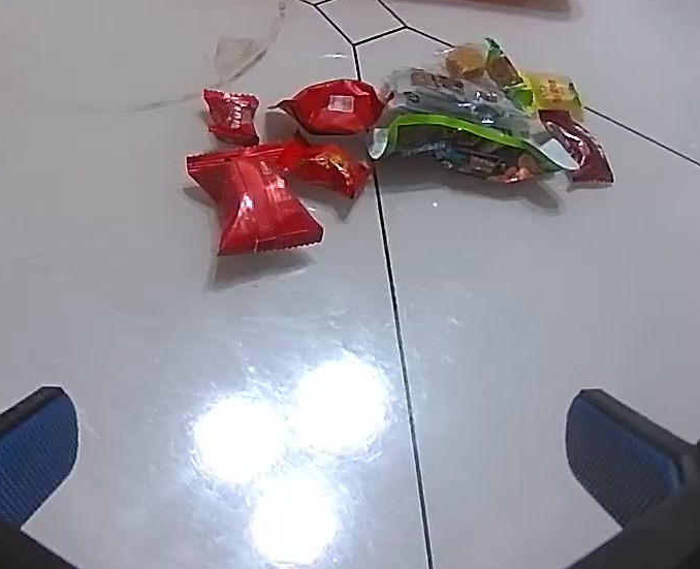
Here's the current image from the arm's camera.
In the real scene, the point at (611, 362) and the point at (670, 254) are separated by 9.2 centimeters, point to point.
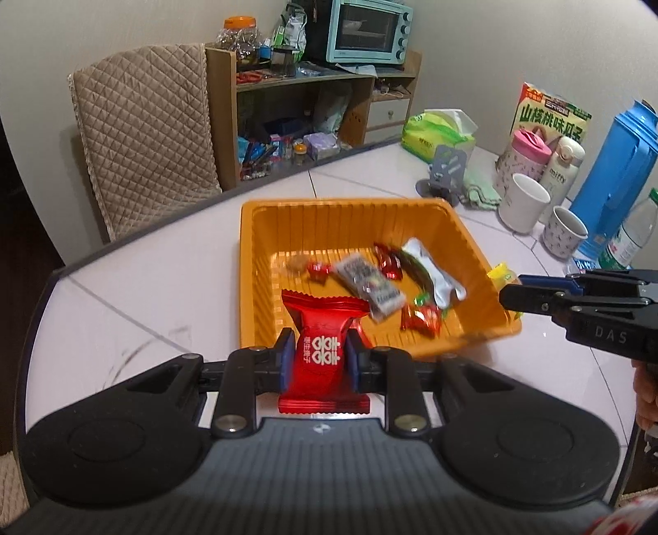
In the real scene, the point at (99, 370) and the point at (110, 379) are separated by 1.9 centimeters, point to point.
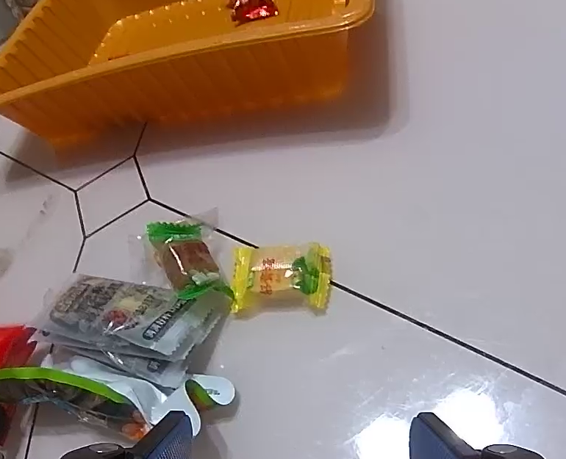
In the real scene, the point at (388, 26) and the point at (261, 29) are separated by 12.3 centimeters, point to point.
